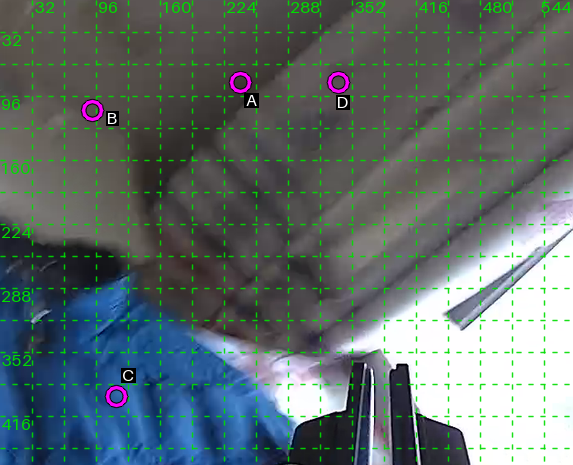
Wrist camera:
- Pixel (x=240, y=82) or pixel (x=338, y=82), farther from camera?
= pixel (x=240, y=82)
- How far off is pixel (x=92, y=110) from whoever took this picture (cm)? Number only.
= 104.9
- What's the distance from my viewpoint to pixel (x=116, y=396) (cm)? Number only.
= 30.4
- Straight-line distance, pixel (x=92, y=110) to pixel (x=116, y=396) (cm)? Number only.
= 89.2
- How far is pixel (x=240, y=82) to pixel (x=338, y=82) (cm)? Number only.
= 31.6
